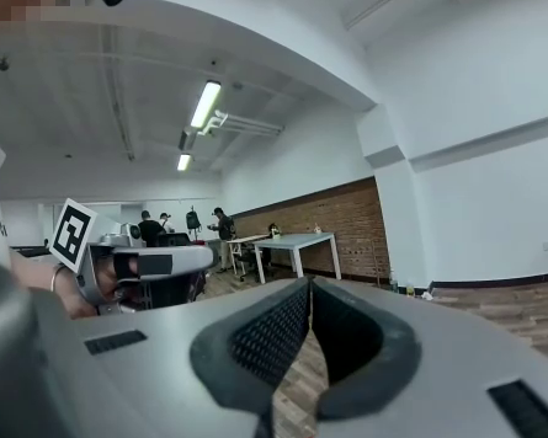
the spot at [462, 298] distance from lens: 1.18 m.
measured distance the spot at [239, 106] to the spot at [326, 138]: 1.77 m.
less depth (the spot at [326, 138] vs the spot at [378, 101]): The spot at [378, 101].
